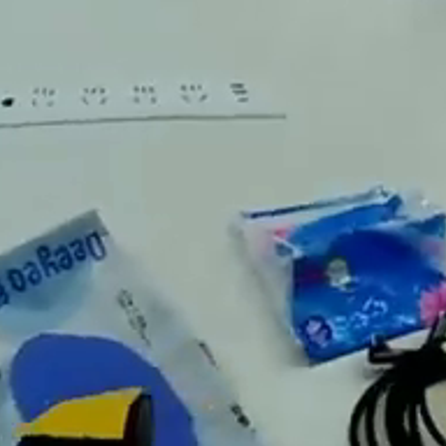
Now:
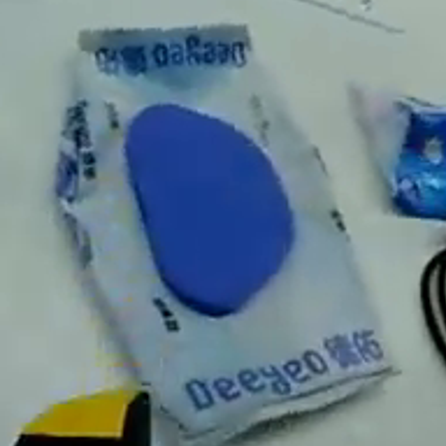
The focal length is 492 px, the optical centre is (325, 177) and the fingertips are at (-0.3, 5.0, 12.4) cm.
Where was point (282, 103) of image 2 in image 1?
[154, 291]
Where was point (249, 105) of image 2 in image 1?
[121, 304]
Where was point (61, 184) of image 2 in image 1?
out of view
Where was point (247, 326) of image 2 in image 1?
out of view
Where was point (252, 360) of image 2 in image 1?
out of view
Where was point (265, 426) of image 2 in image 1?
out of view
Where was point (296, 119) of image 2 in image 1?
[174, 304]
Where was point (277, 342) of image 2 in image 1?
out of view
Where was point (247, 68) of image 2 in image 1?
[109, 259]
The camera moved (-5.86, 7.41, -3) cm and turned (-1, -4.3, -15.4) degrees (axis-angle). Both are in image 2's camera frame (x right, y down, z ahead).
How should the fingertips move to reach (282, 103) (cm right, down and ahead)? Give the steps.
Match in image 1: (154, 291)
Lens distortion: large, but it mostly cancels out here
With the camera's turn undone = (154, 291) rotated by (1, 4.3, 15.4) degrees = (172, 236)
Disparity in y = 236 - 103 = 133 px
Pixels from centre = 236 - 177 = 59 px
Depth = (focal length * move down - pixels from centre * move ahead) / disparity = (492 * 7.41 - 59 * (-3)) / 133 = (3645.72 - (-177)) / 133 = 3822.72 / 133 = 28.7 cm
Right of the camera = (x - centre x) * depth / focal length = (282 - 325) * 28.7 / 492 = -2.5 cm
Down from the camera = (y - centre y) * depth / focal length = (103 - 177) * 28.7 / 492 = -4.3 cm
Offset = (right, down, depth) - fingertips = (-2.5, -4.3, 28.7) - (-0.3, 5.0, 12.4) = (-2.2, -9.3, 16.3) cm
Would the fingertips close on that exact spot? no
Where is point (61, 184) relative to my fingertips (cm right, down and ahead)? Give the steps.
Match in image 1: out of view, so can't triangulate
Depth: about 19.5 cm
Right of the camera: about -11.7 cm
Down from the camera: about 0.3 cm
Offset = (right, down, depth) - fingertips = (-11.7, 0.3, 19.5) - (-0.3, 5.0, 12.4) = (-11.4, -4.7, 7.1) cm
Would the fingertips close on that exact spot? no
